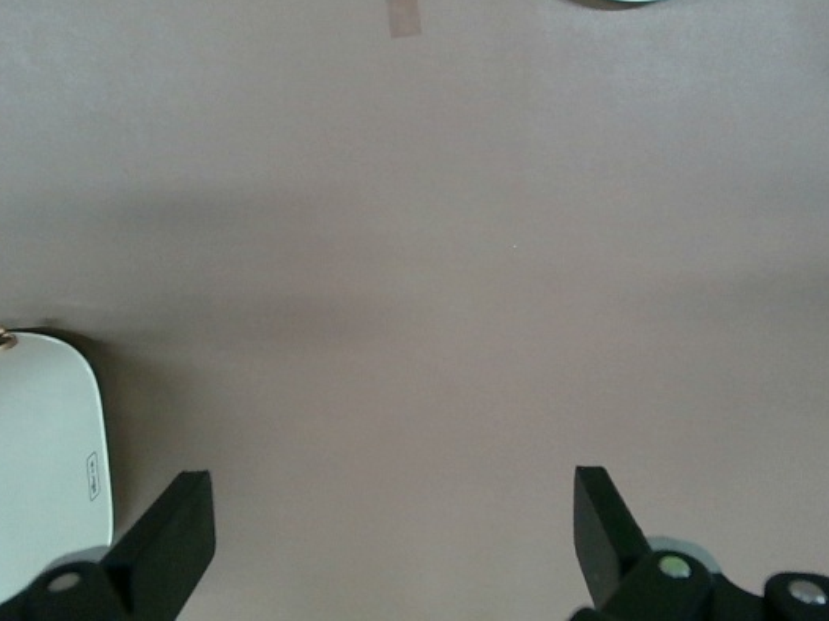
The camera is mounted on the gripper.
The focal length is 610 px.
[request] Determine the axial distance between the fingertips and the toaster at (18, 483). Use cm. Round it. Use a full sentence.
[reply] Moving straight along its axis, the tool tip reaches the level of the toaster at (18, 483) after 24cm.
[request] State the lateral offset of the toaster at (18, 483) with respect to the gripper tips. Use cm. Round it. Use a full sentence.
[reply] The left-right offset of the toaster at (18, 483) with respect to the end effector is 28cm to the left.
